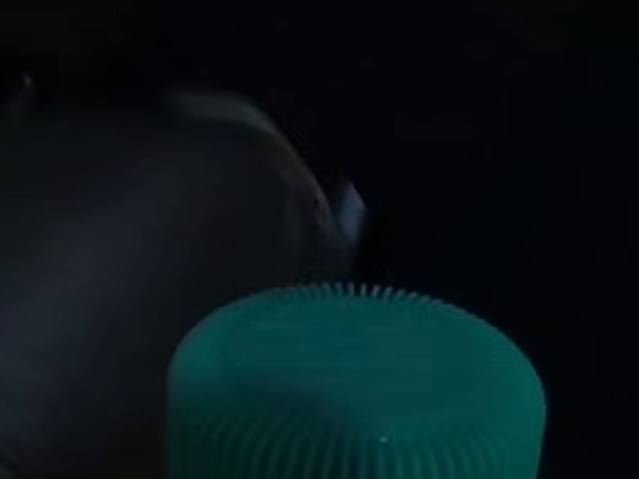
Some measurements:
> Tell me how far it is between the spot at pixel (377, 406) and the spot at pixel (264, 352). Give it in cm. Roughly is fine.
1 centimeter
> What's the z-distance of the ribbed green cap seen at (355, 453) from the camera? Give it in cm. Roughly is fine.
7 centimeters
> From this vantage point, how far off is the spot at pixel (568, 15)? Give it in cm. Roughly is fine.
63 centimeters
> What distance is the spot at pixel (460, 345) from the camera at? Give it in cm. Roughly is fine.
8 centimeters
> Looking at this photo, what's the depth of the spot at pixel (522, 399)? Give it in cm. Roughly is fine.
8 centimeters
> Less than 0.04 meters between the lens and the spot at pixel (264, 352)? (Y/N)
N
